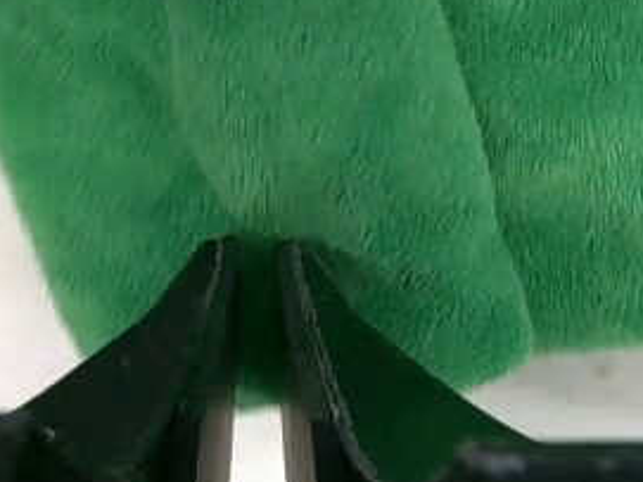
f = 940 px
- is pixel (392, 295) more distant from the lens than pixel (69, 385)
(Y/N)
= Y
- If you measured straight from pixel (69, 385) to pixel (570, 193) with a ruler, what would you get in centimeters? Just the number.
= 8.7
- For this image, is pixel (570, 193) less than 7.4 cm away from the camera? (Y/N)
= N
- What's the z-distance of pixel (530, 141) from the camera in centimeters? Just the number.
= 14.4
